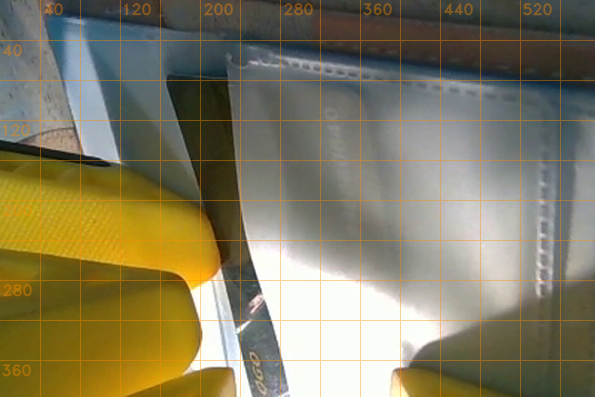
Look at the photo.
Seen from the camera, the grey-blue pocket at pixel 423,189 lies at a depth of 7 centimetres.
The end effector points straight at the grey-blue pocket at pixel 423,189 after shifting 1 centimetre right and 4 centimetres up.
